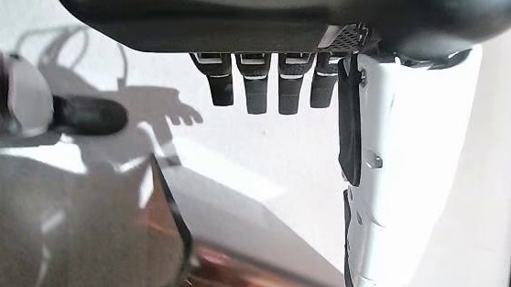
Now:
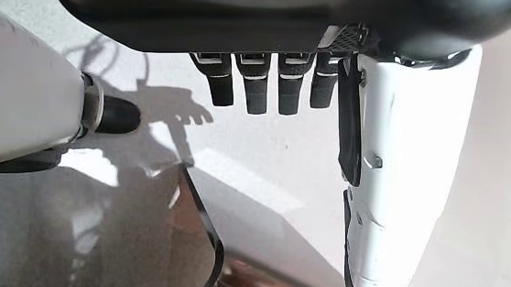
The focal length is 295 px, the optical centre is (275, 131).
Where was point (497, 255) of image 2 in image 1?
[473, 226]
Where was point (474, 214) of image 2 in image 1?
[450, 188]
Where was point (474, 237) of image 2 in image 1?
[451, 211]
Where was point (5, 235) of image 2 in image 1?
out of view
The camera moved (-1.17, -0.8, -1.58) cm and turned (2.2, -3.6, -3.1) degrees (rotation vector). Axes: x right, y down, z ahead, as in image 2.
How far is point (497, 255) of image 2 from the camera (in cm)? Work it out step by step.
In image 1: (473, 226)
Lens distortion: small
Corrected for the turn = (473, 226) rotated by (-2.2, 3.6, 3.1) degrees = (498, 255)
Parallax in x = 498 − 497 = 1 px, too small to triangulate
Depth ≈ 114.2 cm
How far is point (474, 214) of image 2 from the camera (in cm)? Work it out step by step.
In image 1: (450, 188)
Lens distortion: small
Corrected for the turn = (450, 188) rotated by (-2.2, 3.6, 3.1) degrees = (474, 213)
Parallax in y = 213 − 214 = -1 px, too small to triangulate
Depth ≈ 109.8 cm
